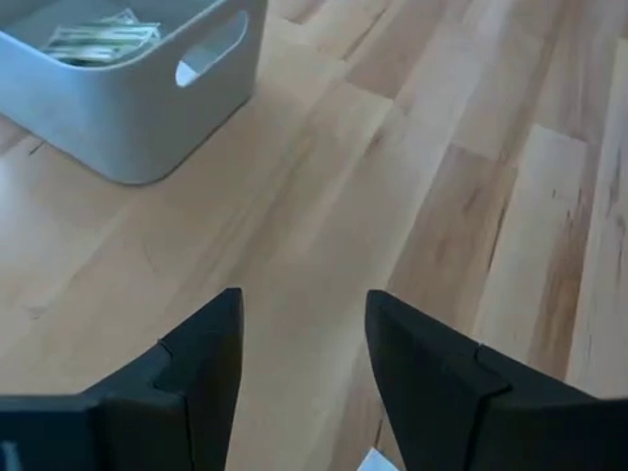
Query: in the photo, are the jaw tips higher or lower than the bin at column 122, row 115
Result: lower
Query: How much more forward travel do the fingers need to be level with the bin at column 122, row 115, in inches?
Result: 4 inches
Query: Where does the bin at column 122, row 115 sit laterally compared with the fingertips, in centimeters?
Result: left 8 centimeters
